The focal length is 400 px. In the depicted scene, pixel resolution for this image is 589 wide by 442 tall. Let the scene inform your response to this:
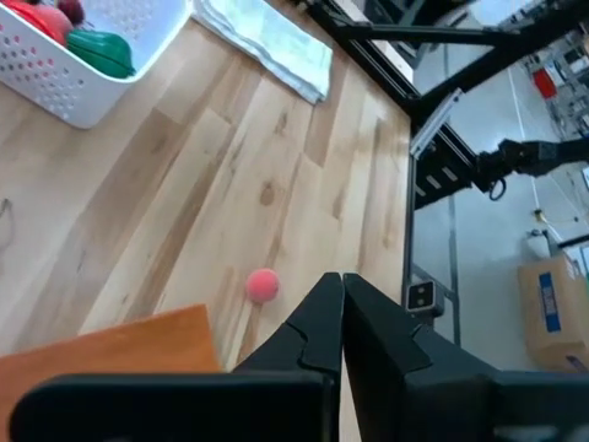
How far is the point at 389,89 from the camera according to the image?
77.4 cm

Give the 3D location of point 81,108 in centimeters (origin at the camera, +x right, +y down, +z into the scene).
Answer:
(-16.9, -9.0, 32.3)

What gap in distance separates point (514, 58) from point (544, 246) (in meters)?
3.869

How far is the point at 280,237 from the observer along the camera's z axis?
0.454 meters

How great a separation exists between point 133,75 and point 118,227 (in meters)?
0.142

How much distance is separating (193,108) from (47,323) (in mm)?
259

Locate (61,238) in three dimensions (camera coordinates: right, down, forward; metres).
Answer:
(-0.177, 0.014, 0.309)

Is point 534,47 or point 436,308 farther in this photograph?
point 534,47

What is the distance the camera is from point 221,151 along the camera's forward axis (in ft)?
1.461

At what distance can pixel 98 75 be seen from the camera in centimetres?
28.3

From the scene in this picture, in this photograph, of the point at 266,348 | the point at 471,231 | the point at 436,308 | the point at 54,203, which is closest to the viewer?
the point at 266,348

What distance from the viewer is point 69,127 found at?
344 millimetres

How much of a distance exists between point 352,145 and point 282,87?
0.470 ft

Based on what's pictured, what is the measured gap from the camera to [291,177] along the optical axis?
50.4 cm

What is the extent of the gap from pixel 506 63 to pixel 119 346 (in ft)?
2.390

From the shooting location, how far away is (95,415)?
3.5 centimetres

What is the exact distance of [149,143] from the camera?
1.278 ft

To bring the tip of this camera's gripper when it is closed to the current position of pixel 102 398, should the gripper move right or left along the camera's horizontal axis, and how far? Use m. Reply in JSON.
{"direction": "left", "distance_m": 0.031}

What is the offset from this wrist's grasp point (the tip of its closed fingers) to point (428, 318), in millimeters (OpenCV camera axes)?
(163, 109, 409)

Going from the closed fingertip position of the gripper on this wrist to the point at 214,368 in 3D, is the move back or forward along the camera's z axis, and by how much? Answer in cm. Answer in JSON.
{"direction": "forward", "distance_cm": 23.0}

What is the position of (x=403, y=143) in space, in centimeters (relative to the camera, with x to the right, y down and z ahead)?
(20.6, -14.7, 74.3)

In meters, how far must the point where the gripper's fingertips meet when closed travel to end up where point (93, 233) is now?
0.279

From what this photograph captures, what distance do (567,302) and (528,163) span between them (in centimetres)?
252.8

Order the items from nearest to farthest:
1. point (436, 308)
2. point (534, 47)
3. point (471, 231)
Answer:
point (436, 308)
point (534, 47)
point (471, 231)

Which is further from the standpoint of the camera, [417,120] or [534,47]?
[417,120]

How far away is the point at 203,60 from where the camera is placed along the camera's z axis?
1.572 feet

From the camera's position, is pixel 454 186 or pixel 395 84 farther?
pixel 454 186
